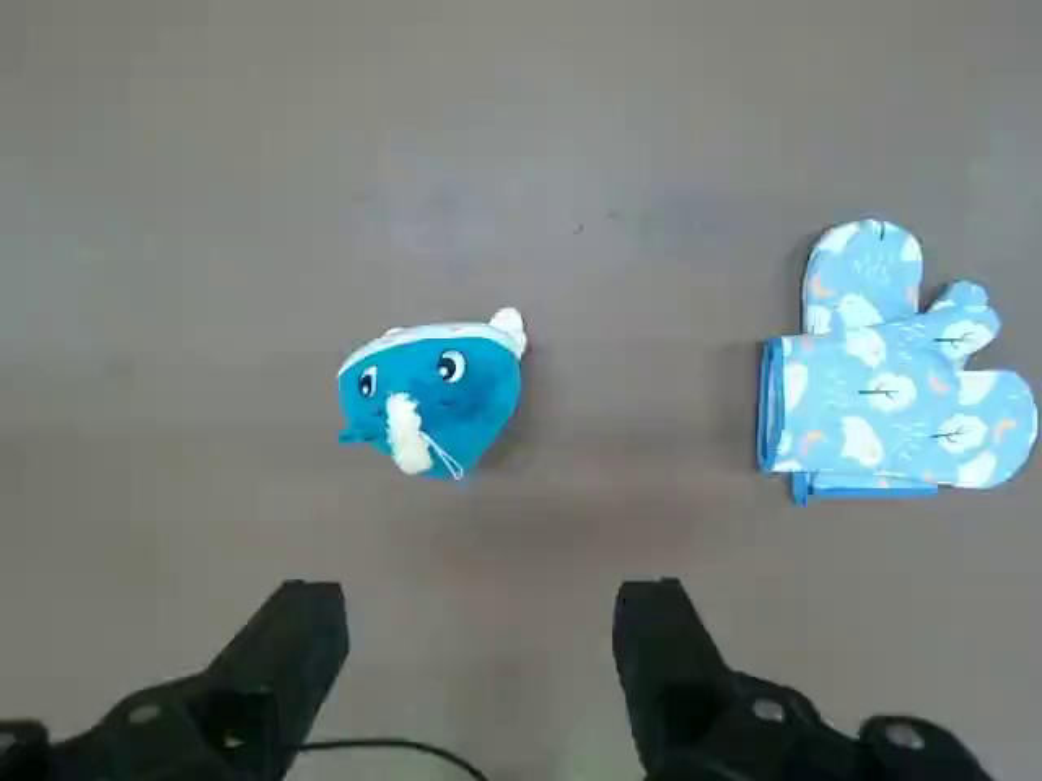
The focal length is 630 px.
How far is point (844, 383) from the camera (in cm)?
57.5
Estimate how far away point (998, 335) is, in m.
0.604
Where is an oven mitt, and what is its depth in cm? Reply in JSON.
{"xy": [888, 391], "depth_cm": 57.2}
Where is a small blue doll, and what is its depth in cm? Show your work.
Position in the image: (433, 397)
Edge pixels: (337, 393), (520, 393)
Span in pixels = 520 - 337 = 183 px
Actual span ~ 13.6 cm
Depth = focal length * actual span / span in pixels = 630 * 13.6 / 183 = 46.8 cm
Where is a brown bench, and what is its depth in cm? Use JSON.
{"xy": [539, 148], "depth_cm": 58.4}
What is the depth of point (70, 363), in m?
0.620
